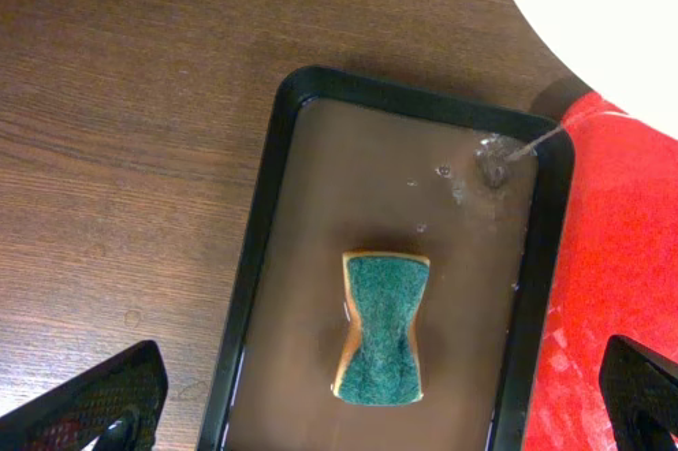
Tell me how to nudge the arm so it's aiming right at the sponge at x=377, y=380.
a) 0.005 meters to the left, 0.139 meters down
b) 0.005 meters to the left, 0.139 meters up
a) 0.005 meters to the left, 0.139 meters down
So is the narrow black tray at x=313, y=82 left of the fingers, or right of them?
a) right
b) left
b) left
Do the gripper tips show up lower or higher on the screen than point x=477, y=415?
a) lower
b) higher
b) higher
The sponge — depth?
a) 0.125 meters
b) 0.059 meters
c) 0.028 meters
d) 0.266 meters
d) 0.266 meters
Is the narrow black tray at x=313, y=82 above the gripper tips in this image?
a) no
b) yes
b) yes
